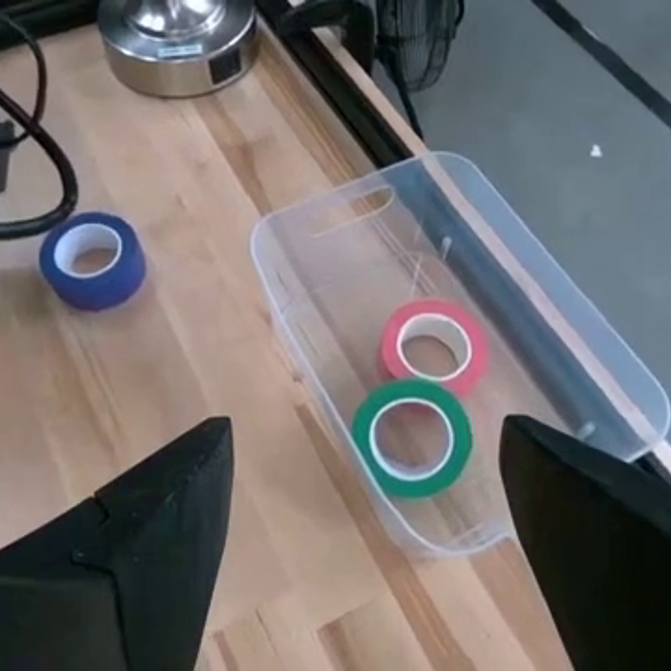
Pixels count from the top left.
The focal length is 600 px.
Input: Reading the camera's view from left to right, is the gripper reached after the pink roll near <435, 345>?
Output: no
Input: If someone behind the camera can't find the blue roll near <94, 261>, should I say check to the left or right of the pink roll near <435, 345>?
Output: left
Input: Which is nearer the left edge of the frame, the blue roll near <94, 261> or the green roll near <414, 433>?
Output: the blue roll
